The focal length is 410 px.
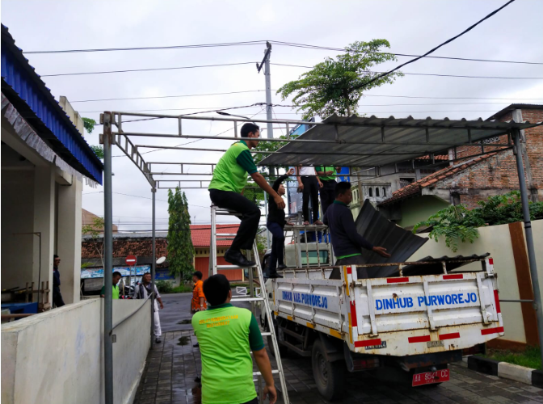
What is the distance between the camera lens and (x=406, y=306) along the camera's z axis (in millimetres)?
4465

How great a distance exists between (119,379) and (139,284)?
5.45 meters

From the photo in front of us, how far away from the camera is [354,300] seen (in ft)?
14.1

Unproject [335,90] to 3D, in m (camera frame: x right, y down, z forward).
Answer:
(2.74, -4.74, 17.62)

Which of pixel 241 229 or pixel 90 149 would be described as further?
pixel 90 149

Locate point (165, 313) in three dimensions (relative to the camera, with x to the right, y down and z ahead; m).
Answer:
(-4.46, 4.70, 17.33)

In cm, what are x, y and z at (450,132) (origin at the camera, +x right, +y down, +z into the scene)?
(265, -104, 611)

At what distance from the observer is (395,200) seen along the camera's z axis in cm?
1525

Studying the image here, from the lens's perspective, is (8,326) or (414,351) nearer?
(8,326)

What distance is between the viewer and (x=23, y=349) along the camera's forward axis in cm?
212

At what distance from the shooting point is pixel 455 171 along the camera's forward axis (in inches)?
543

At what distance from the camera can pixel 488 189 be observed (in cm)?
1409

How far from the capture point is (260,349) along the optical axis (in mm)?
2832

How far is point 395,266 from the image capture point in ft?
16.9

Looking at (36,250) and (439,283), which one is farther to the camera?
(36,250)

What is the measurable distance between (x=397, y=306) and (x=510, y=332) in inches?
153

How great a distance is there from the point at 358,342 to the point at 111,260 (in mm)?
2779

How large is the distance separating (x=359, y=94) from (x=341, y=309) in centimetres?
1487

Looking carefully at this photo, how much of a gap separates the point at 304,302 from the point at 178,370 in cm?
308

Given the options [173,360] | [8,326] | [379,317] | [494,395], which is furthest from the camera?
[173,360]

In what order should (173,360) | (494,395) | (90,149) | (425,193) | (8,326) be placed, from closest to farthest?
(8,326), (494,395), (90,149), (173,360), (425,193)

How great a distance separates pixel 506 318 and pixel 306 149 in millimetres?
4490

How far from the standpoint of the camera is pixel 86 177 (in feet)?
21.4
